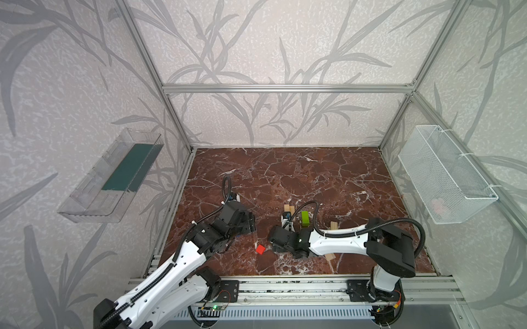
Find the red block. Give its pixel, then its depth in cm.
(260, 249), 84.9 cm
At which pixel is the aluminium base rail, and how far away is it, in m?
(295, 291), 0.766 m
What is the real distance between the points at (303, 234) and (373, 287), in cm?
28.6
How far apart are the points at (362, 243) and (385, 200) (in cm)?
63.6
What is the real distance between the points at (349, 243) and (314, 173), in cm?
63.6
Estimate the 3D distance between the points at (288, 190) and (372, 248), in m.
0.62
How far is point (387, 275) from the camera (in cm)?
55.7
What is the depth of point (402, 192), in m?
1.09
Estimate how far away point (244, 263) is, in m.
0.82
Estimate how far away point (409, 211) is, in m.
1.02
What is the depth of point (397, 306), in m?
0.71
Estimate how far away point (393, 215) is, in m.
0.96
